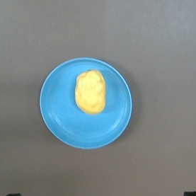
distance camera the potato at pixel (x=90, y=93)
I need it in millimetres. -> Roughly 543 mm.
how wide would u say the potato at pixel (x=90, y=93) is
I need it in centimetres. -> I'd put it at 6.1 cm.
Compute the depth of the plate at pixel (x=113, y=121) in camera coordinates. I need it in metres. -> Looks like 0.598 m.
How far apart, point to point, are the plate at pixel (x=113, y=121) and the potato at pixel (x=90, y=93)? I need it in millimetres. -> That's roughly 92 mm.
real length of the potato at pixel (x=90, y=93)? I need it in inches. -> I'd guess 3.5 in.
